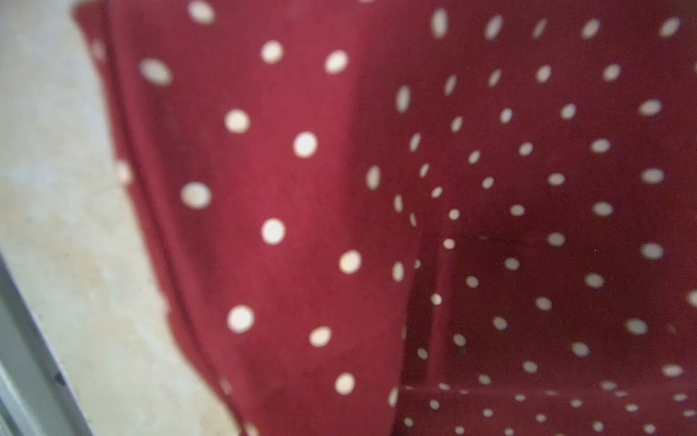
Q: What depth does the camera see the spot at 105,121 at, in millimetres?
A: 84 millimetres from the camera.
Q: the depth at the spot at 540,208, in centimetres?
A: Its depth is about 7.3 centimetres.
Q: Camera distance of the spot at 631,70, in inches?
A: Roughly 2.4 inches from the viewpoint.
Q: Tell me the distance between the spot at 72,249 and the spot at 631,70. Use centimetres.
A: About 19.0 centimetres, straight-line.
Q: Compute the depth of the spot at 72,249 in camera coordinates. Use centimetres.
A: Roughly 9.8 centimetres from the viewpoint.
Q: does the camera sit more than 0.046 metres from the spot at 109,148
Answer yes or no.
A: yes
